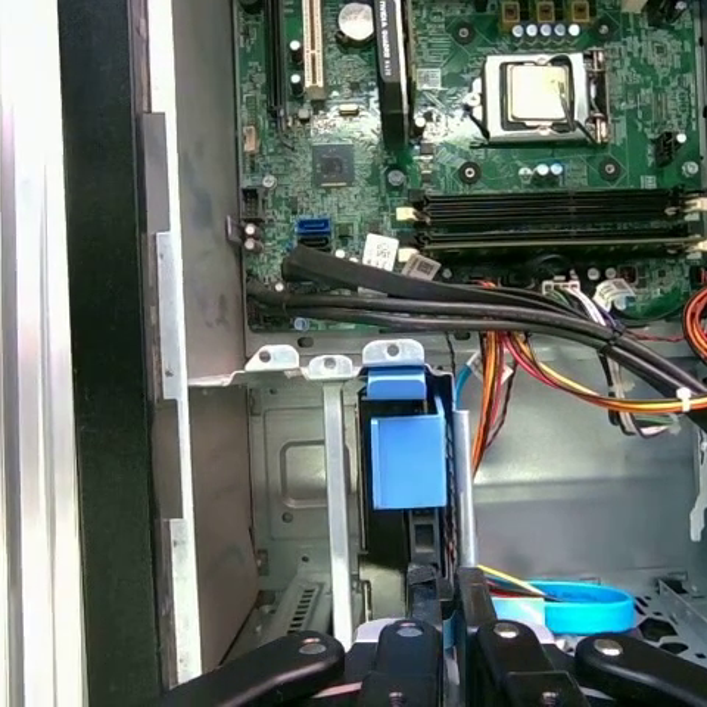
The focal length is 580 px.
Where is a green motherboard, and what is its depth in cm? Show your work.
Location: (289, 150)
Edge pixels: (239, 143), (698, 134)
Apparent span = √((698 - 239)² + (143 - 134)²) = 459 px
Physical span ≈ 24.6 cm
Distance = focal length · physical span / apparent span = 580 · 24.6 / 459 = 31.1 cm
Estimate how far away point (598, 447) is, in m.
0.327
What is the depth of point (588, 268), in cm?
30.1
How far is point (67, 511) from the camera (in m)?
0.320
